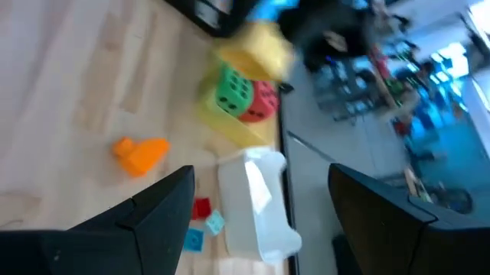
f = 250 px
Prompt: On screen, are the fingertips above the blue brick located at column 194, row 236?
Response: yes

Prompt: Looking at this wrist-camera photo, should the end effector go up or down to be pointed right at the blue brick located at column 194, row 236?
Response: down

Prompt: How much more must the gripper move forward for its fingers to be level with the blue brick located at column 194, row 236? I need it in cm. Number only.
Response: 20.9

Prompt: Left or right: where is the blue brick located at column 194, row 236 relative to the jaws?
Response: left

